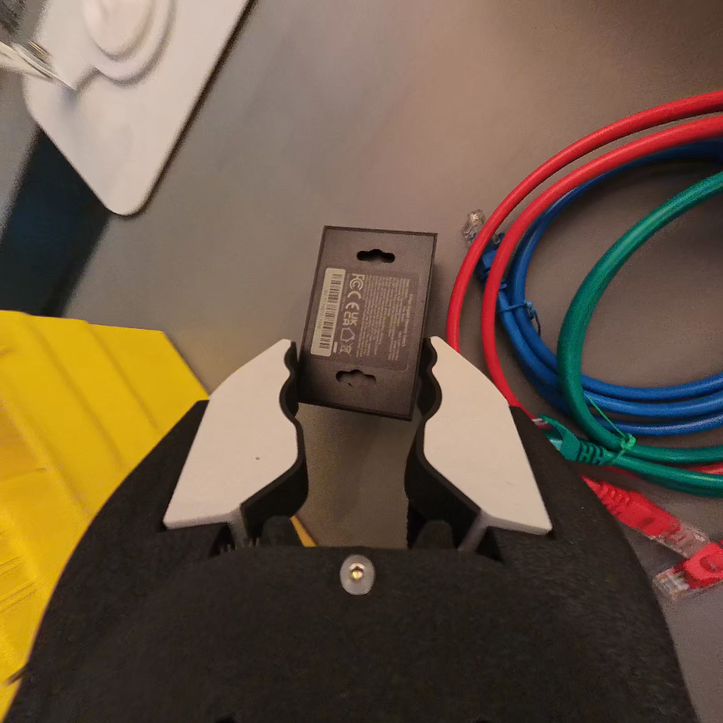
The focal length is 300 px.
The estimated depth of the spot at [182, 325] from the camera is 22.5 cm.
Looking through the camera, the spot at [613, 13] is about 12.5 cm away.
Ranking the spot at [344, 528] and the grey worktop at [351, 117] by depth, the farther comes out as the spot at [344, 528].
